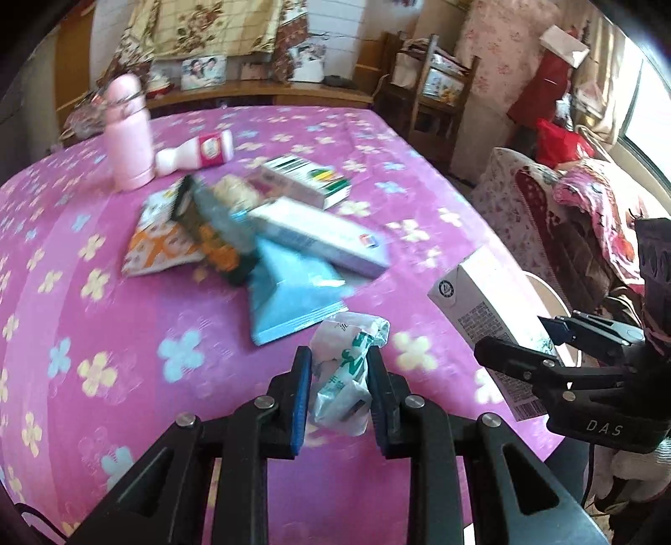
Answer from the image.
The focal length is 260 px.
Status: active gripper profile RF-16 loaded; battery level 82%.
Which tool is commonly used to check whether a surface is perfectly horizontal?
A spirit level.
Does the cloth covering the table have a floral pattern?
Yes, the cloth is decorated with flowers.
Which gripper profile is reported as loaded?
The loaded gripper profile is RF-16.
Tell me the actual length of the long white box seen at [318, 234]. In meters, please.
0.123 meters end to end.
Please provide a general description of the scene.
A table in a domestic room holds a pile of packets and boxes alongside two bottles. Black gripper jaws reach in from the lower edge, and a second black gripper holds a box at the right. Furniture and assorted fabrics are visible in the background.
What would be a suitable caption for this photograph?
Robotic grippers at work over a cluttered household table.
